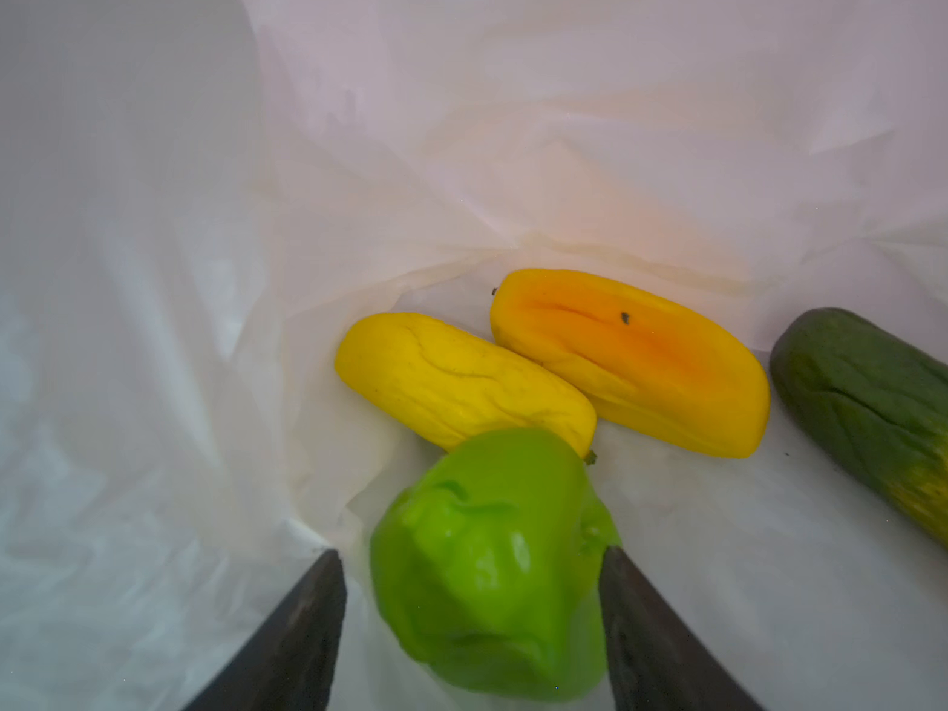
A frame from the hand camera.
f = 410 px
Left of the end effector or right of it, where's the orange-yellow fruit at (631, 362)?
right
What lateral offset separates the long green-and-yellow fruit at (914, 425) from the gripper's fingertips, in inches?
6.4 in right
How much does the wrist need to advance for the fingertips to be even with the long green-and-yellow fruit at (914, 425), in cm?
~5.4 cm
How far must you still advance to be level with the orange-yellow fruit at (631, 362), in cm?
~8.9 cm
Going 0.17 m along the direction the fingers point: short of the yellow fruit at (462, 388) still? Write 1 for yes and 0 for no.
0
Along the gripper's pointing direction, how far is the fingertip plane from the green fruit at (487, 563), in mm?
~9 mm
